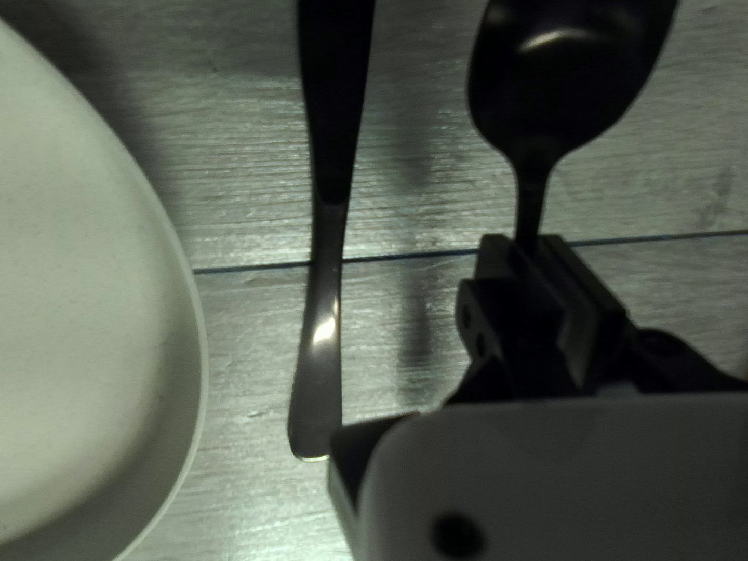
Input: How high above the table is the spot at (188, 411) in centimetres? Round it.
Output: 2
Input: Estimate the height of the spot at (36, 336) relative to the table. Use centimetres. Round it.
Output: 0
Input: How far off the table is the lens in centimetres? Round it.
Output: 17
